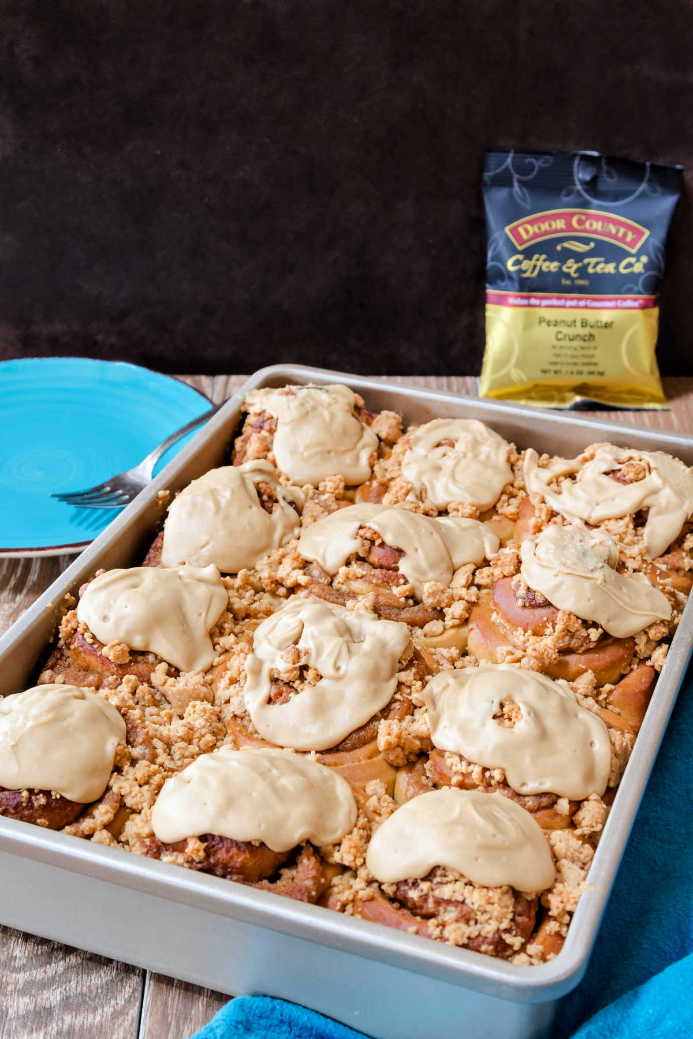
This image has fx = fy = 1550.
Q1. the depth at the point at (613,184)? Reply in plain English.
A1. I'd estimate 868 mm.

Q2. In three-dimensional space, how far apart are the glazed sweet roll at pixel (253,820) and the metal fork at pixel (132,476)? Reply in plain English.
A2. Around 282 mm.

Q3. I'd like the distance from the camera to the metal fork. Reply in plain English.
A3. I'd say 822 mm.

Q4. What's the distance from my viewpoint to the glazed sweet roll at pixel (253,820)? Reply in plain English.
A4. Close to 589 mm.

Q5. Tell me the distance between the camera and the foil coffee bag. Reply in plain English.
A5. About 890 mm.

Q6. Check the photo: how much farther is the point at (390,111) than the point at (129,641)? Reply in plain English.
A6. Something like 194 mm.

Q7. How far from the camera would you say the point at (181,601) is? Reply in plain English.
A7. Maybe 679 mm.

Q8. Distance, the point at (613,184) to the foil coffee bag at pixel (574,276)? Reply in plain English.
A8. roughly 56 mm

